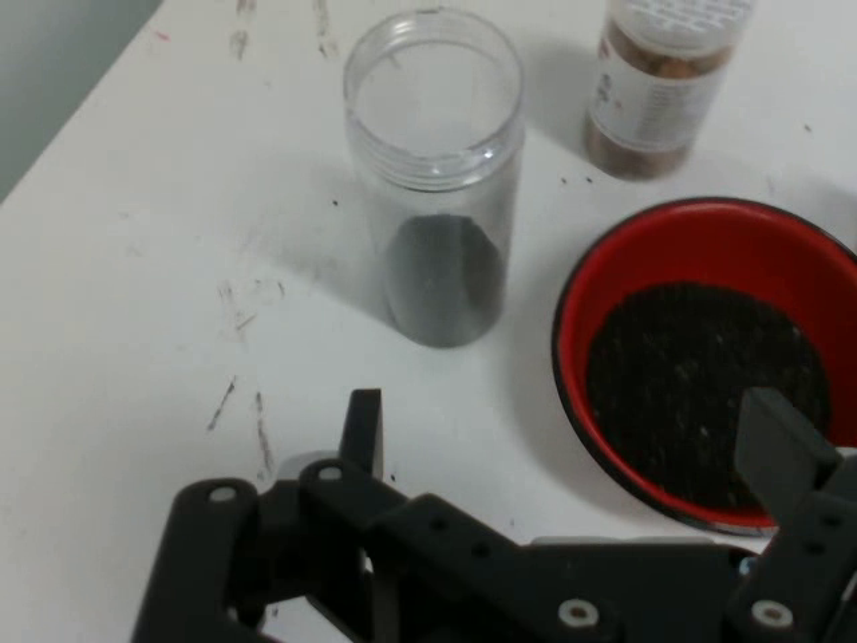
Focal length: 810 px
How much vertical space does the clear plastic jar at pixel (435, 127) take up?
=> 18.1 centimeters
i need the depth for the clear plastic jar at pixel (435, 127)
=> 27.5 centimeters
